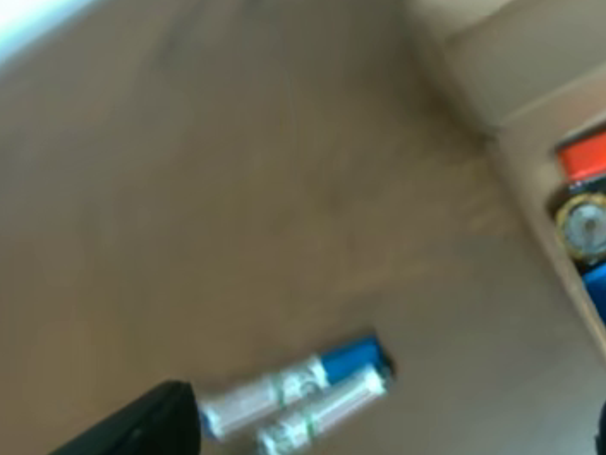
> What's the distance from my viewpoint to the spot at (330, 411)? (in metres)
0.364
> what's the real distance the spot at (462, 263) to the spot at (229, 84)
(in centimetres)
23.1
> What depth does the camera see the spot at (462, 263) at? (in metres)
0.353
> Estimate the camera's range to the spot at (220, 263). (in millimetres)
431
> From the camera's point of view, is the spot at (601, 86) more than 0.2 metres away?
yes
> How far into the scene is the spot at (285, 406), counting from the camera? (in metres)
0.385
